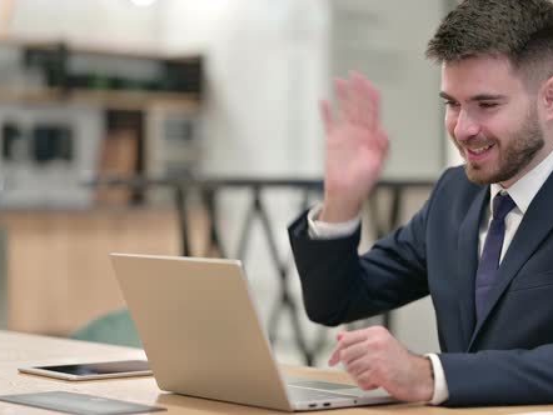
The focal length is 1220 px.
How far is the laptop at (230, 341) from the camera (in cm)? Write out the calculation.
Edge pixels: (110, 256), (394, 402)
Real size ≈ 43.9 cm
Size in the image = √((394 - 110)² + (402 - 256)²) = 319 px
Distance = focal length × real size / size in the image = 1220 × 43.9 / 319 = 167.9 cm
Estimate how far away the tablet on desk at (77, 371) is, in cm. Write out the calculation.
Edge pixels: (21, 372), (149, 364)
Real size ≈ 21.3 cm
Size in the image = √((149 - 21)² + (372 - 364)²) = 128 px
Distance = focal length × real size / size in the image = 1220 × 21.3 / 128 = 203.0 cm
